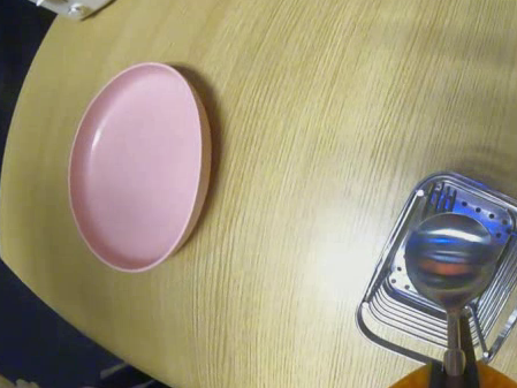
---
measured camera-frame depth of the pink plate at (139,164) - 36.8 cm
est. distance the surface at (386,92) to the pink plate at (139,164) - 24.5 cm
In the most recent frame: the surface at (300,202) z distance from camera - 28.9 cm
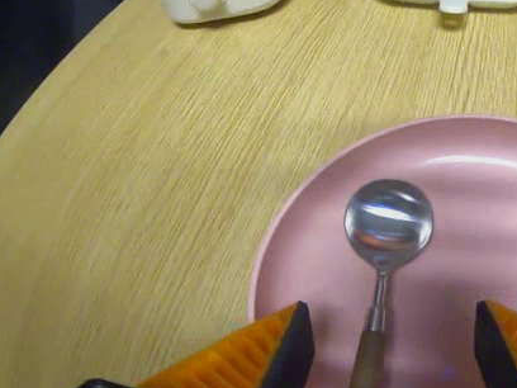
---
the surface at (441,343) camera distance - 16.2 cm
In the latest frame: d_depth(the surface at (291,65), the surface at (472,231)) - 11.7 cm
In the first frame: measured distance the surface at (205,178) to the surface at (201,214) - 4.4 cm
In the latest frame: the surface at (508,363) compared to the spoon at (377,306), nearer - the surface at (508,363)
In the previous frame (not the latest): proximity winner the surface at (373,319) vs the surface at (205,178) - the surface at (373,319)
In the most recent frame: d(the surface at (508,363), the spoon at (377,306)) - 7.1 cm
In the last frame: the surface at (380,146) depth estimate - 20.2 cm
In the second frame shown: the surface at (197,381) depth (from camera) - 10.5 cm
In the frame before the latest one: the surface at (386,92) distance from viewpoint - 26.2 cm
